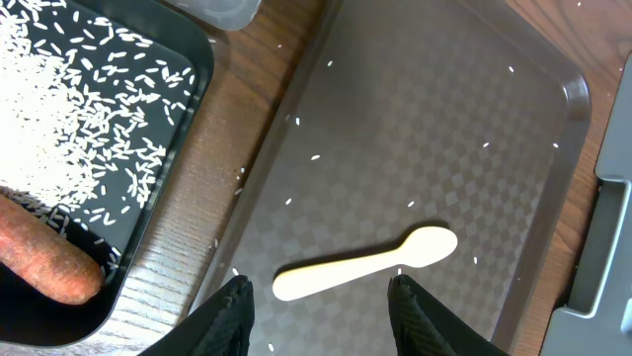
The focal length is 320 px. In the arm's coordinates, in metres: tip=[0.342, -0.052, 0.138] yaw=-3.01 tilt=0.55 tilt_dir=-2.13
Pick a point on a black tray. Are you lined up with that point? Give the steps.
Black tray: at (40, 322)
Going straight down, the gripper lands at: (243, 218)
Offset right in the image ~ -0.112 m
Offset up in the image ~ -0.049 m
Image right, in the arm's axes = (cos(yaw), sin(yaw)) = (cos(-3.01), sin(-3.01)) = (-0.991, -0.131)
Image up, in the arm's axes = (-sin(yaw), cos(yaw)) = (0.131, -0.991)
Move = offset right * image right + offset up * image up = -0.112 * (-0.991, -0.131) + (-0.049) * (0.131, -0.991) = (0.105, 0.063) m
Target = tip + move = (0.342, -0.052) + (0.105, 0.063) = (0.447, 0.011) m
Distance to move = sqrt(0.105**2 + 0.063**2) = 0.122 m
Lined up (within 0.02 m)? 0.122 >= 0.02, so no
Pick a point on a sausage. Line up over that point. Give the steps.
Sausage: at (49, 262)
Going straight down, the gripper lands at: (243, 218)
Offset right in the image ~ -0.106 m
Offset up in the image ~ -0.015 m
Image right, in the arm's axes = (cos(yaw), sin(yaw)) = (cos(-3.01), sin(-3.01)) = (-0.991, -0.131)
Image up, in the arm's axes = (-sin(yaw), cos(yaw)) = (0.131, -0.991)
Move = offset right * image right + offset up * image up = -0.106 * (-0.991, -0.131) + (-0.015) * (0.131, -0.991) = (0.103, 0.029) m
Target = tip + move = (0.342, -0.052) + (0.103, 0.029) = (0.445, -0.023) m
Distance to move = sqrt(0.103**2 + 0.029**2) = 0.107 m
Lined up already (within 0.02 m)? 0.107 >= 0.02, so no
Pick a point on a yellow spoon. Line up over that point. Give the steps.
Yellow spoon: at (429, 245)
Going straight down, the gripper lands at: (243, 218)
Offset right in the image ~ 0.154 m
Offset up in the image ~ -0.031 m
Image right, in the arm's axes = (cos(yaw), sin(yaw)) = (cos(-3.01), sin(-3.01)) = (-0.991, -0.131)
Image up, in the arm's axes = (-sin(yaw), cos(yaw)) = (0.131, -0.991)
Move = offset right * image right + offset up * image up = 0.154 * (-0.991, -0.131) + (-0.031) * (0.131, -0.991) = (-0.157, 0.011) m
Target = tip + move = (0.342, -0.052) + (-0.157, 0.011) = (0.185, -0.041) m
Distance to move = sqrt((-0.157)**2 + 0.011**2) = 0.157 m
Lined up already (within 0.02 m)? 0.157 >= 0.02, so no
